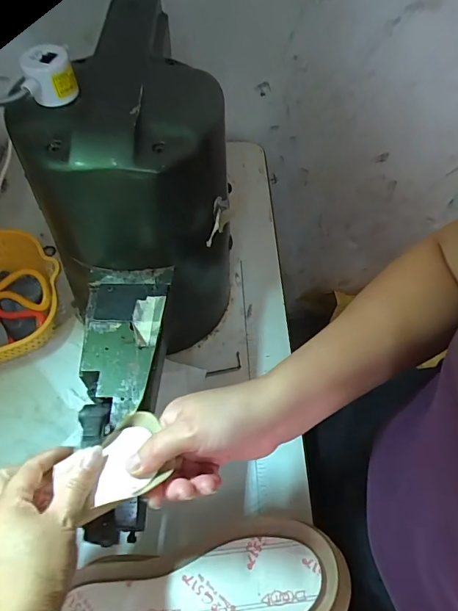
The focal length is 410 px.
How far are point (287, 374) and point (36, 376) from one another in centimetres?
40.0

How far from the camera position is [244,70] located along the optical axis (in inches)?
30.36

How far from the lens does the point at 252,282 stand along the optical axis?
0.674m

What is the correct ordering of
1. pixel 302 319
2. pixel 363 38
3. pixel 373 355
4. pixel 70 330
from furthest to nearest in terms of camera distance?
1. pixel 302 319
2. pixel 363 38
3. pixel 70 330
4. pixel 373 355

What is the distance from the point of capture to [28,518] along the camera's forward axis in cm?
27.2

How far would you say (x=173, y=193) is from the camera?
15.33 inches

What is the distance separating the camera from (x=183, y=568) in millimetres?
368

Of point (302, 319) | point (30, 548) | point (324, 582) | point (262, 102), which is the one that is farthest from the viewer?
point (302, 319)

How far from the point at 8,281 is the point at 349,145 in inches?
29.31

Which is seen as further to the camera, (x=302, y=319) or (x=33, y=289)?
(x=302, y=319)

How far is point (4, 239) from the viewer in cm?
60.3

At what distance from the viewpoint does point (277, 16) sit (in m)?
0.656

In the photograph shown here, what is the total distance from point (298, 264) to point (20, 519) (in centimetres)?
113.1

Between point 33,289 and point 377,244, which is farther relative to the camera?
point 377,244

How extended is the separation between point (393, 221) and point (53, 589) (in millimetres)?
1100

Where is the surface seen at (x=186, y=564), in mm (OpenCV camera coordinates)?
(-38, 234, 371)

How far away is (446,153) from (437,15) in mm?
320

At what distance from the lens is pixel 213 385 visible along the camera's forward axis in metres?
0.569

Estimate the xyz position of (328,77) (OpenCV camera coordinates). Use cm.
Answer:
(18.8, -43.2, 77.6)

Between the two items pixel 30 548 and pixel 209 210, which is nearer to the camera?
pixel 30 548

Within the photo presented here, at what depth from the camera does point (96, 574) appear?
1.245ft

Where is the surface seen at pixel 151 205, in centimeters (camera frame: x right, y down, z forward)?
(-7.4, -9.6, 39.3)

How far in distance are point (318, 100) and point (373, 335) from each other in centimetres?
64.6
